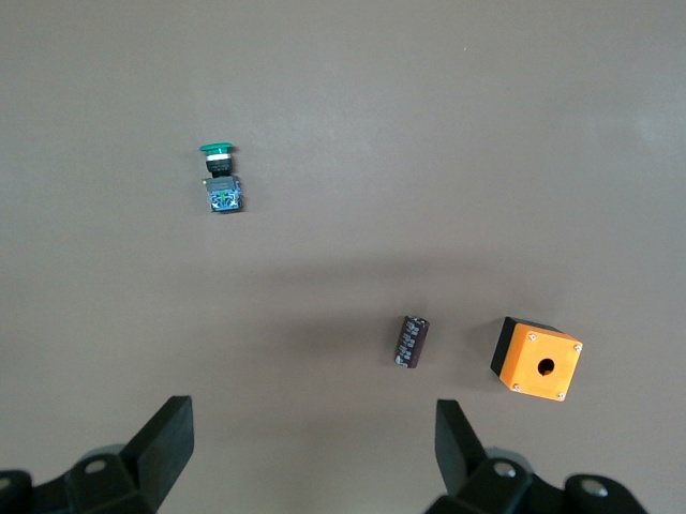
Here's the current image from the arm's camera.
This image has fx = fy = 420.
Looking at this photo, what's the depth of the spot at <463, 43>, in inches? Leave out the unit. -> 19.6
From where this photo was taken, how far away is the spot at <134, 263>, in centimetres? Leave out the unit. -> 52.1
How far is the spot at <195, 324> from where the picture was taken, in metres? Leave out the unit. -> 0.537
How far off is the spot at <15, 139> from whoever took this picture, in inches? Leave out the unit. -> 19.3
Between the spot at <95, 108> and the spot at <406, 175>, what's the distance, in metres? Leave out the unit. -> 0.383
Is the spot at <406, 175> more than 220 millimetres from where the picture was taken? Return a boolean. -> True
